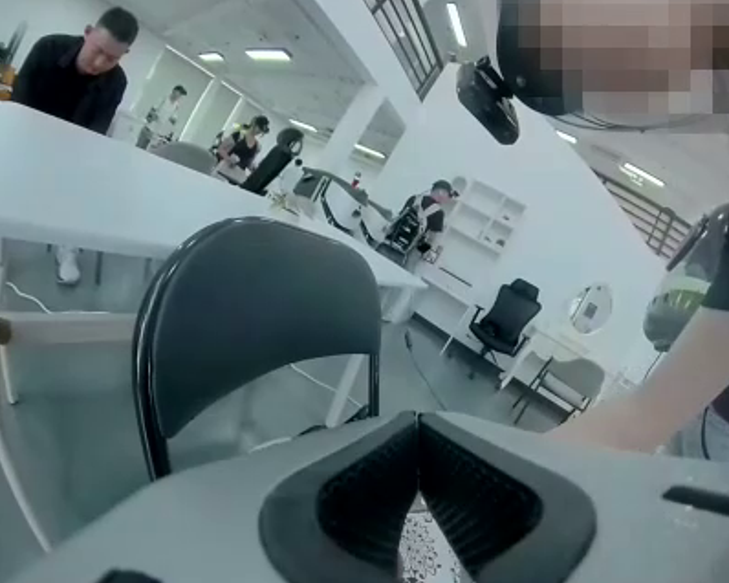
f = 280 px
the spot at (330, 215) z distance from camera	6.8ft
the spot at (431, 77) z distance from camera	8.5ft
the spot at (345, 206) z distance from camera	6.9ft
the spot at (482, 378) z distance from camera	7.4ft
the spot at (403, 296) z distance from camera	8.5ft
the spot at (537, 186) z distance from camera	7.0ft
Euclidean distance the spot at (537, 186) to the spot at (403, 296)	5.4ft
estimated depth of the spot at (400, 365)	6.4ft
